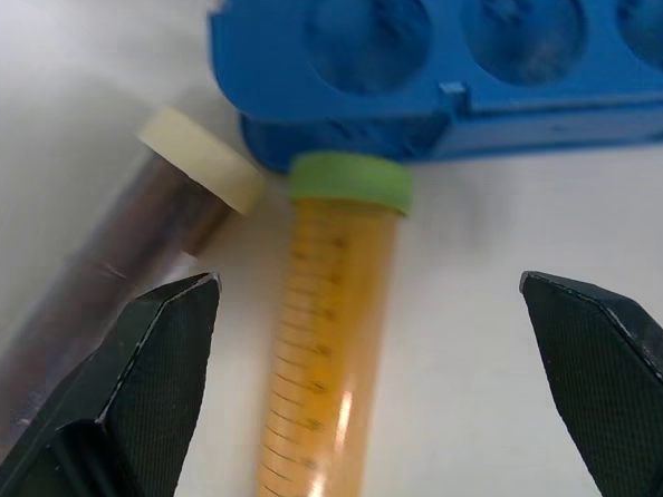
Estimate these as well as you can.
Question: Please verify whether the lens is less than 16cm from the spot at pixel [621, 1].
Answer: Yes.

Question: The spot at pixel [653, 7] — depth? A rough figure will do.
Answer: 11cm.

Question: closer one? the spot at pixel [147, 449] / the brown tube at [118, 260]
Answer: The spot at pixel [147, 449].

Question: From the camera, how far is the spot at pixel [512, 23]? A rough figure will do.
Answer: 11cm.

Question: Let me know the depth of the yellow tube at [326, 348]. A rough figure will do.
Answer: 12cm.

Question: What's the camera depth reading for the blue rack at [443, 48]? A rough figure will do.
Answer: 10cm.

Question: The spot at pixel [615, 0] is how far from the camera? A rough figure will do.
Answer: 10cm.

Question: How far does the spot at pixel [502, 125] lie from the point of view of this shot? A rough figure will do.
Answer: 11cm.

